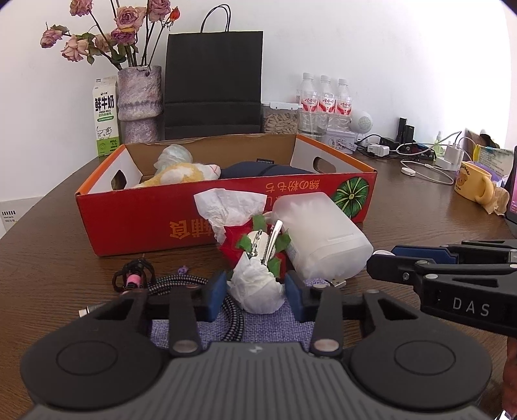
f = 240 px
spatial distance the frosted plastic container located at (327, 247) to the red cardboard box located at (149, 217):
6.1 inches
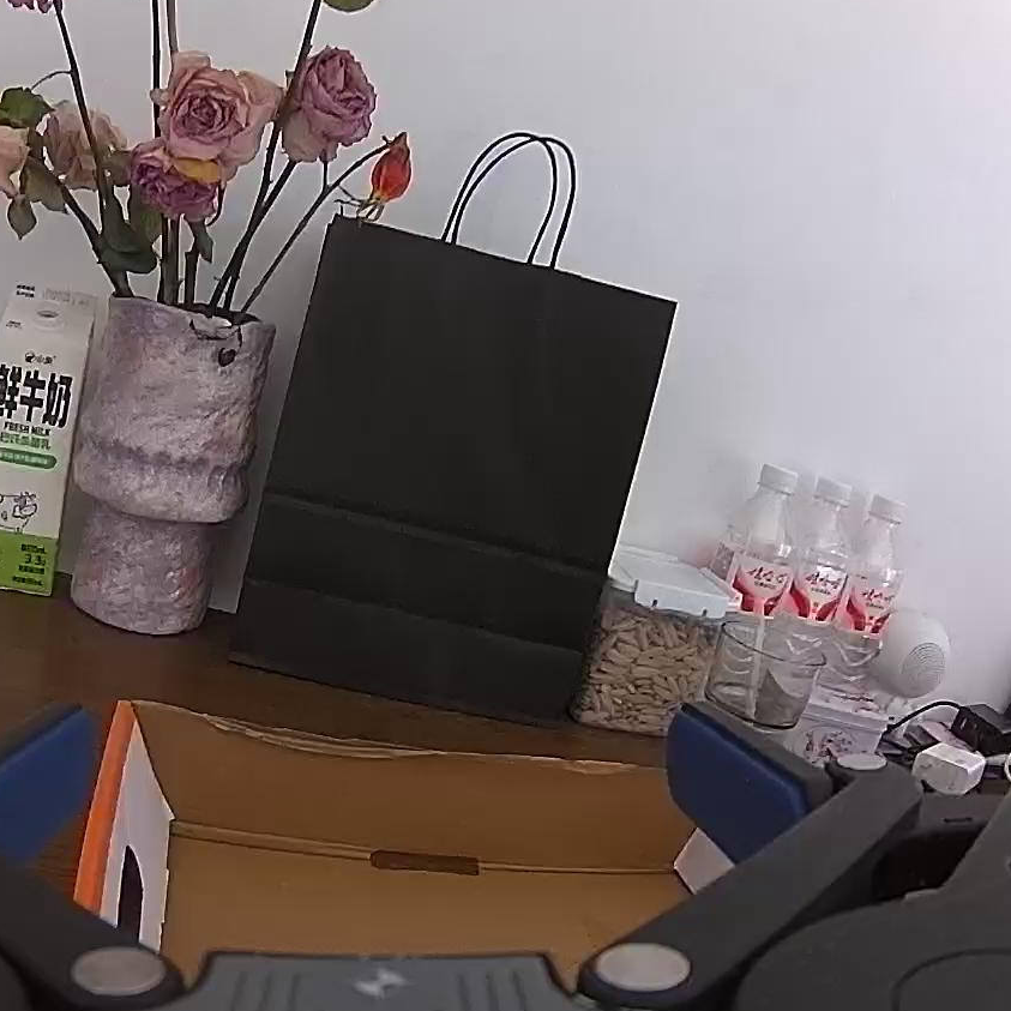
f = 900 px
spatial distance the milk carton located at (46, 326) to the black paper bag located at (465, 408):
12.3 inches
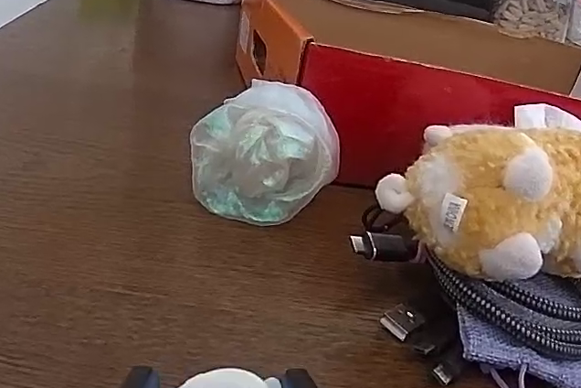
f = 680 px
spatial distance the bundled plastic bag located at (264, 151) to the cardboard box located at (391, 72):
3.4 inches
